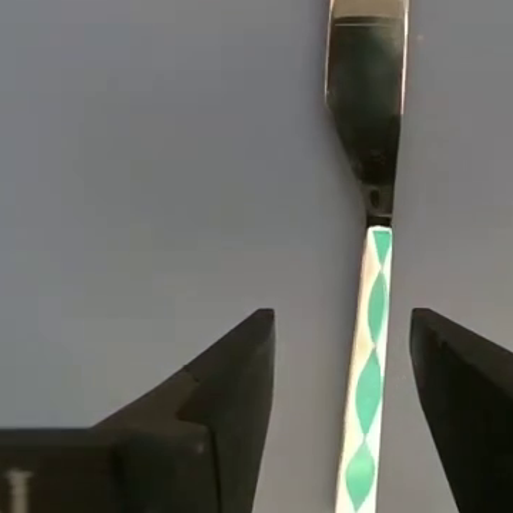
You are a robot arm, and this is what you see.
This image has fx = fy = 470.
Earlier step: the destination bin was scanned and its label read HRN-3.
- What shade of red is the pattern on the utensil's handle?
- The pattern on the handle is green, not red.
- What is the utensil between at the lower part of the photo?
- Its handle is between the two black gripper jaws.
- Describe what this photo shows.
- A metal utensil with a pale handle patterned in green lies on a plain grey surface. Two black gripper jaws reach in from the bottom, one on each side of the handle. The top end of the utensil runs out of view.
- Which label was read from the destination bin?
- HRN-3
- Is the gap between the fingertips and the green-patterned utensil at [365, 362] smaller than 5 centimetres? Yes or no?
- Yes
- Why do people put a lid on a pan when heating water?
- A lid keeps heat in, so the water boils sooner.
